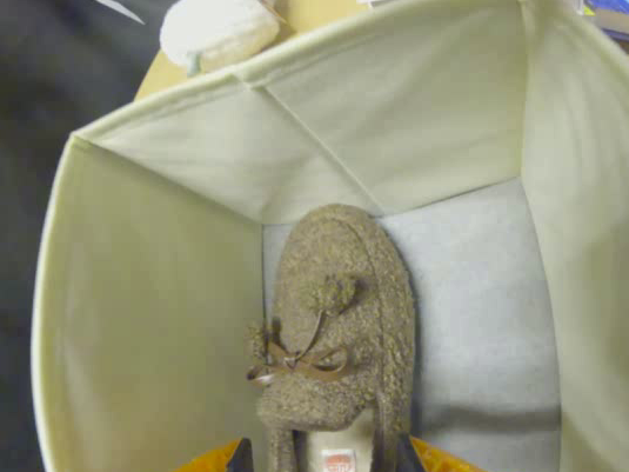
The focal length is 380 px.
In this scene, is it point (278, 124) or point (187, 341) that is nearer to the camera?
point (278, 124)

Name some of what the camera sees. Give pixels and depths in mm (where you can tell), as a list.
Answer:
- brown fuzzy shoe [336, 372]: 151 mm
- open cream storage box [624, 266]

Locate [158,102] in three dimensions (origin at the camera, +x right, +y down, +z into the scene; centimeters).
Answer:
(-5.4, -5.6, 12.2)

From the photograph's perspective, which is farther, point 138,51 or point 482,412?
point 138,51

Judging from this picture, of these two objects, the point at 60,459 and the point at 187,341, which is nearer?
the point at 60,459

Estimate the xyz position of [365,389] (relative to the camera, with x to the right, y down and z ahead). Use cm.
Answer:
(2.1, 7.2, 14.6)

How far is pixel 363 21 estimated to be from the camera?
0.303ft

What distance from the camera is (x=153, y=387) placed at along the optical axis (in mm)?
157

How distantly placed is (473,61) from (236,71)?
0.248 ft

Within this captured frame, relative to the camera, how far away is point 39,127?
1.520 ft

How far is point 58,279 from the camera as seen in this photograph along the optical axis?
0.13 metres

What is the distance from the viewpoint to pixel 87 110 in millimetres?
540

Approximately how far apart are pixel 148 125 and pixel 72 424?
0.14 meters

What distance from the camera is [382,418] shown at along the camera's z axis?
0.452 ft

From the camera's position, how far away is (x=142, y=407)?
148mm

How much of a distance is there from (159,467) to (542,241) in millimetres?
234

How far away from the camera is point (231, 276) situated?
0.23 m

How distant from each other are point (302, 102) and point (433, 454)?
0.482 ft
